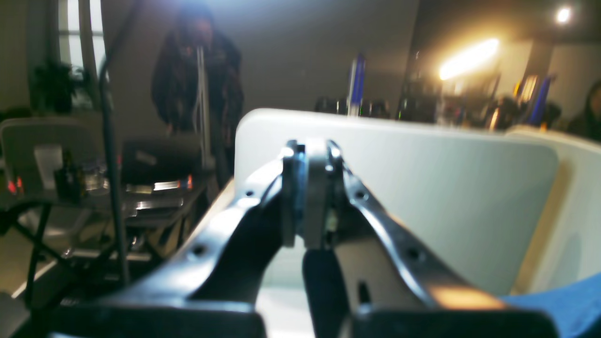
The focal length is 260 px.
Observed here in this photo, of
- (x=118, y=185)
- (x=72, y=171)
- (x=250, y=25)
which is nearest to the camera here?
(x=118, y=185)

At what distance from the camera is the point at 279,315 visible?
63.6 centimetres

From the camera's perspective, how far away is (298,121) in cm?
55.6

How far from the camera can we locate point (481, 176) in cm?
58.8

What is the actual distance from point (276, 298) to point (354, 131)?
487mm

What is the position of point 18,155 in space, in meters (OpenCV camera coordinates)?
(-1.139, -0.065, 0.987)

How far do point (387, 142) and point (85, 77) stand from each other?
3.300 meters

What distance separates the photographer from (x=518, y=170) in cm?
58.3

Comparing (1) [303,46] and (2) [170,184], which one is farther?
(1) [303,46]

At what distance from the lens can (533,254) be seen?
71.7 centimetres

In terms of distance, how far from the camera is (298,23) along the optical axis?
2243 millimetres

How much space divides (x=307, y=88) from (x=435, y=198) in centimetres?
200.7

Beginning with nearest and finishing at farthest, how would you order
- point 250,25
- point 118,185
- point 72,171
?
point 118,185, point 72,171, point 250,25

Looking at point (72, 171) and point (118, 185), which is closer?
point (118, 185)

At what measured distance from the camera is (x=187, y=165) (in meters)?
1.055

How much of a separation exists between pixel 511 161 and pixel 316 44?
2090 millimetres

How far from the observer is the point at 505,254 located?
0.651 m

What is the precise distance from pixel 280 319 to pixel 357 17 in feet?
7.974

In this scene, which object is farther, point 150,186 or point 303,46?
point 303,46

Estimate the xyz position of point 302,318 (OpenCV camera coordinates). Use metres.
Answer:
(-0.007, 0.363, 0.626)

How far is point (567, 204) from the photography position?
639 mm

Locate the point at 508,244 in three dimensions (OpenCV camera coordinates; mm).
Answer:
(516, 185, 642)

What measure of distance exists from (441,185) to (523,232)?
0.862ft
